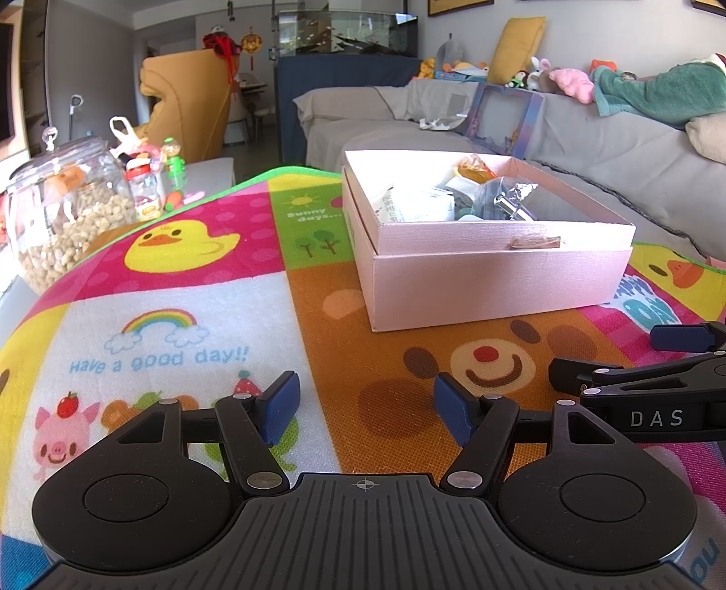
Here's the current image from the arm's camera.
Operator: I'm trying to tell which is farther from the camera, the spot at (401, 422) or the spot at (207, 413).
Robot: the spot at (401, 422)
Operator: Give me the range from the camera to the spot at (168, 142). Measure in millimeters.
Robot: 1026 millimeters
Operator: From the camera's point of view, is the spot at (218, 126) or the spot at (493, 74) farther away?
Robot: the spot at (218, 126)
